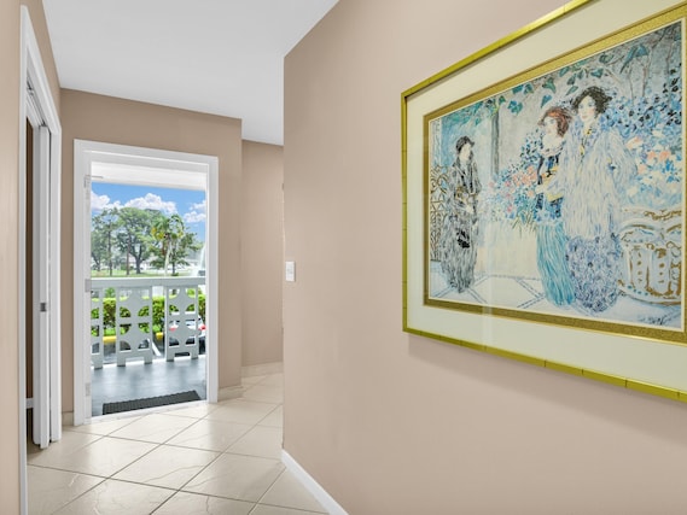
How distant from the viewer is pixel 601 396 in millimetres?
1005

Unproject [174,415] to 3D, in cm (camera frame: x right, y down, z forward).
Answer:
(-136, 127, 350)

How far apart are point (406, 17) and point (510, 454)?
1532 millimetres

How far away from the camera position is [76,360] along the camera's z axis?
3.28m

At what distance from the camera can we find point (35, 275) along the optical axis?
2.91 meters

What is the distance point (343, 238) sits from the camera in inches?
81.6

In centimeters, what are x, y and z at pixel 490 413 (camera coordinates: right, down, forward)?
(44, 46, 130)

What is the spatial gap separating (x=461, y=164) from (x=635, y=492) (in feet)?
3.10

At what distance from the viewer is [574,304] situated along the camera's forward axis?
105cm

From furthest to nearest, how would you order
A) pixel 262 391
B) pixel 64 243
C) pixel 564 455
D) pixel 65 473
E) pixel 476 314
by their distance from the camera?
pixel 262 391 > pixel 64 243 > pixel 65 473 > pixel 476 314 > pixel 564 455

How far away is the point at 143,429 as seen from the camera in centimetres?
319

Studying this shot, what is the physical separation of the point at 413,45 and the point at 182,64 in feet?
6.23

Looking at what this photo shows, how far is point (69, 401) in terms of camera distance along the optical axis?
3.27m

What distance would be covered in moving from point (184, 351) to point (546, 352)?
15.8 ft

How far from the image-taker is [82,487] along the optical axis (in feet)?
7.77

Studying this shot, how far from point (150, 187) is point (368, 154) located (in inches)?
135

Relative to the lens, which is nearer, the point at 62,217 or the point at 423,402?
the point at 423,402

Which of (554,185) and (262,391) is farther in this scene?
(262,391)

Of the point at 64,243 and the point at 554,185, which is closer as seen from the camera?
the point at 554,185

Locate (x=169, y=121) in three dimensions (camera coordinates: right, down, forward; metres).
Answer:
(-1.46, -1.15, 3.67)

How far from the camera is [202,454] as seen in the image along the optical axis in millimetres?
2790

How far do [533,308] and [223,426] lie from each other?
2.78 meters

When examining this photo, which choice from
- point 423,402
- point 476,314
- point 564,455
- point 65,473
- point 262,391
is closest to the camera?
point 564,455
